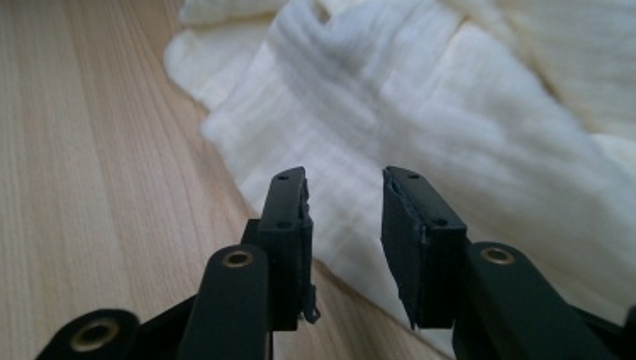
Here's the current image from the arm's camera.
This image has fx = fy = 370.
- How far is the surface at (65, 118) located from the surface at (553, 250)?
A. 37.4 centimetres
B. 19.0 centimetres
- B.
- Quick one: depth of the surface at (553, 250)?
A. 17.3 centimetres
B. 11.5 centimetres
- B.
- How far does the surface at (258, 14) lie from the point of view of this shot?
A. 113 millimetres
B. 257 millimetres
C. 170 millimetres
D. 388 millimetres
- C.
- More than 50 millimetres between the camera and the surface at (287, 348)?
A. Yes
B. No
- A.
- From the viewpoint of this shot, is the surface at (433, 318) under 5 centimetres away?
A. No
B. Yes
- A.
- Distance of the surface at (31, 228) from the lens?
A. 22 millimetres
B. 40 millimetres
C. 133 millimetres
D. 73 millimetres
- C.
